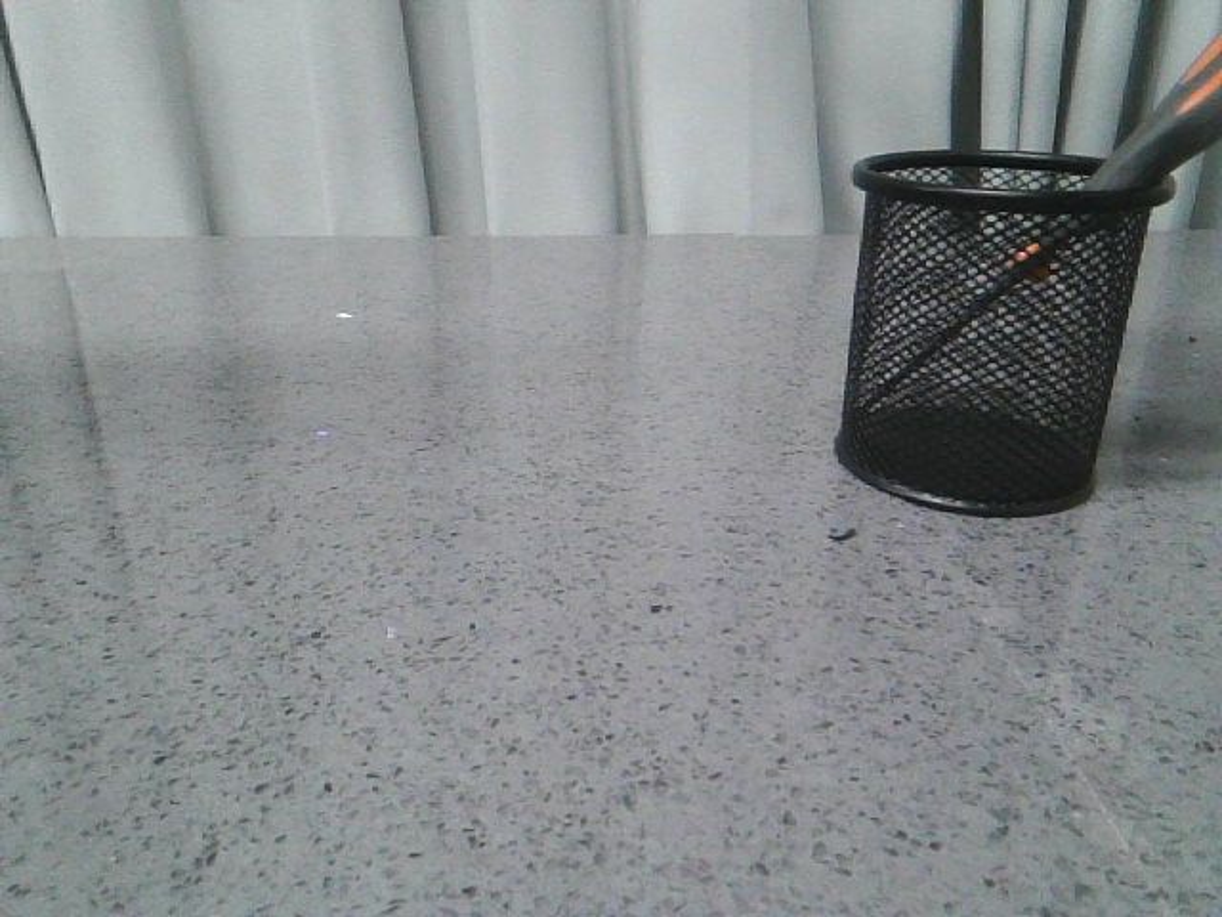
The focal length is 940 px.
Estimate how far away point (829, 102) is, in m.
0.692
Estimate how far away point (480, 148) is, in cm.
66.4
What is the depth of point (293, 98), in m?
0.682
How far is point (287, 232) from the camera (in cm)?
70.6
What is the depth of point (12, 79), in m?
0.637
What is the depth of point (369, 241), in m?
0.672
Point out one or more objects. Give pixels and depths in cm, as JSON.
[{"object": "grey curtain backdrop", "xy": [119, 117], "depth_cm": 63.7}]
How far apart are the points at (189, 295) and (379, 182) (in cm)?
16.8
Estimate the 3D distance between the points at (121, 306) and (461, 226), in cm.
25.4
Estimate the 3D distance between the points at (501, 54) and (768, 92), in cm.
18.0
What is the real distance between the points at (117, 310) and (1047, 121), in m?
0.683
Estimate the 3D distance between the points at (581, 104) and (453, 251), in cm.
15.1
